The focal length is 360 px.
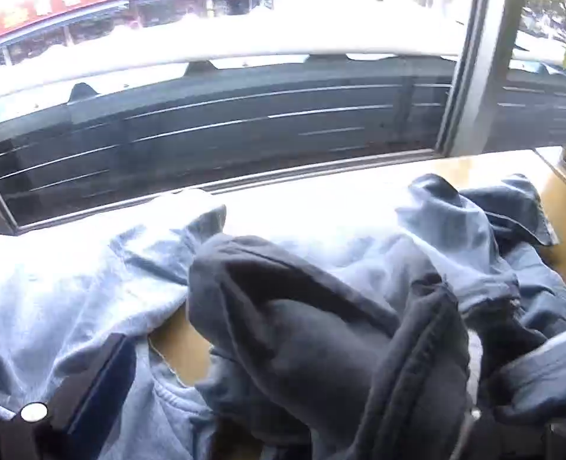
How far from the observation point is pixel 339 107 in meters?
0.623

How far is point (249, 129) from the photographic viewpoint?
1.988ft

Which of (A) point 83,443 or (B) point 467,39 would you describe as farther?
(B) point 467,39

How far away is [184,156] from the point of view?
0.605 metres

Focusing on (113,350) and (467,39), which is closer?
(113,350)

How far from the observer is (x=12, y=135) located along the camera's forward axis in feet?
1.533

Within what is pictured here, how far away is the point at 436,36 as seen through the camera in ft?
1.768

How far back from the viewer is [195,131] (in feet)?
1.905

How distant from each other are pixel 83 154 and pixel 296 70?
383 mm

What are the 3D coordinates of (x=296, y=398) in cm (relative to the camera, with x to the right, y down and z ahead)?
(0.5, 5.2, 10.5)

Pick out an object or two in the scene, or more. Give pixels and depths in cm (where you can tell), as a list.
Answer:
- light blue-grey sweatshirt (26, 295)
- dark railing (204, 135): 59.0 cm

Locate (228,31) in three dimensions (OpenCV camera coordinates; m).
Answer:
(-0.073, -0.290, 0.469)

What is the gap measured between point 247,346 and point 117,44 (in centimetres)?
49.3

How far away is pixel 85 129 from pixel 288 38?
35.4 cm

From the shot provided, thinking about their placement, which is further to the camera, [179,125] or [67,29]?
[179,125]

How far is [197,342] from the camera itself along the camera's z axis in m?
0.226

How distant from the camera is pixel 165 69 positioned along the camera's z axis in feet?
1.588

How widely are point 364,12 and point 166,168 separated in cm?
42.7
